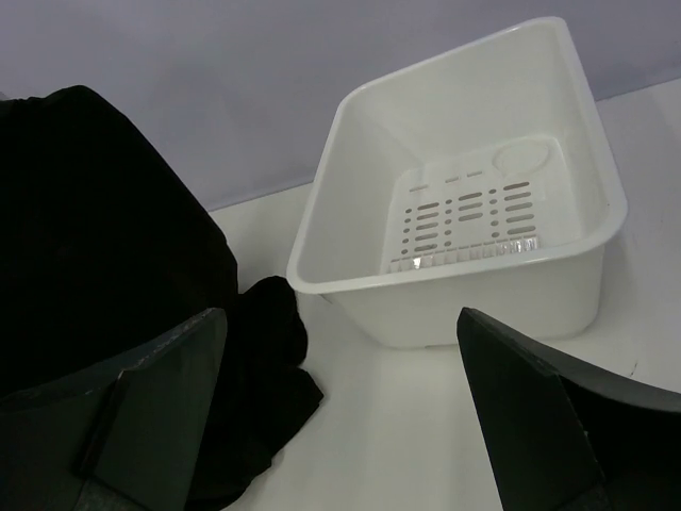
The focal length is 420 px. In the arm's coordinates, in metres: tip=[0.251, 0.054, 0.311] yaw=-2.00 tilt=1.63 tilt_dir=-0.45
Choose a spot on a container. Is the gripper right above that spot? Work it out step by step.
Container: pixel (466, 188)
Going straight down, the gripper lands at: (508, 503)
Error right in the picture ≈ 0.046 m, ignoring height (the point only appears left of the landing spot because of the viewpoint)
Error up in the picture ≈ 0.355 m
Picture right, in the arm's axes = (cos(yaw), sin(yaw)) = (cos(-2.00), sin(-2.00)) = (-0.416, -0.909)
Picture up, in the arm's axes = (-sin(yaw), cos(yaw)) = (0.909, -0.416)
Move = error right · picture right + error up · picture up = 0.046 · (-0.416, -0.909) + 0.355 · (0.909, -0.416) = (0.304, -0.189) m
Target = tip + move = (0.251, 0.054) + (0.304, -0.189) = (0.555, -0.135) m
Distance to move = √(0.304² + (-0.189)²) = 0.358 m
Lined up (within 0.02 m)? 0.358 ≥ 0.02, so no
